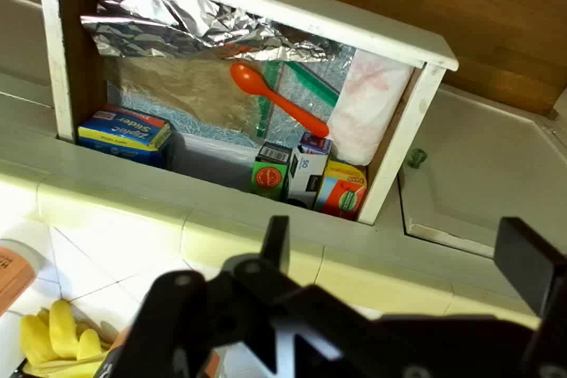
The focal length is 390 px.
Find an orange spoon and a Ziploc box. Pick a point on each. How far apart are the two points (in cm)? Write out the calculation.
Orange spoon: at (290, 107), depth ≈ 53.0 cm
Ziploc box: at (124, 133), depth ≈ 51.6 cm
Difference in the image plane ≈ 22.3 cm
Depth difference = 53.0 − 51.6 = 1.4 cm
Straight-line distance = √(difference in the image plane² + depth difference²) = √(22.3² + 1.4²) = 22.3 cm
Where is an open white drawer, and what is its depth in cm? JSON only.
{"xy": [342, 21], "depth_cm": 38.5}
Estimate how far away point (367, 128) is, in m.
0.505
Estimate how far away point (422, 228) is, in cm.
52.4
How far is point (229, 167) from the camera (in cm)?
60.1
